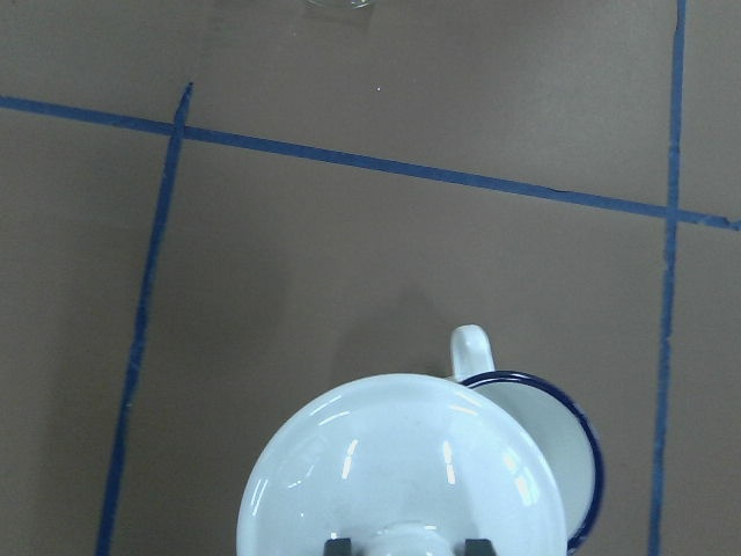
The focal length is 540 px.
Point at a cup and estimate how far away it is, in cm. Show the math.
Position in the image: (554, 422)
Endpoints: (472, 324), (596, 514)
Span in the image = sqrt((596 - 472)^2 + (514 - 324)^2) = 227 px
True span ≈ 13.3 cm
Distance = focal length * true span / span in the image = 540 * 13.3 / 227 = 31.6 cm
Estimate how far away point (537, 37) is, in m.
0.444
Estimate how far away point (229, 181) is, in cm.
41.1
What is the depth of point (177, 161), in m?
0.410
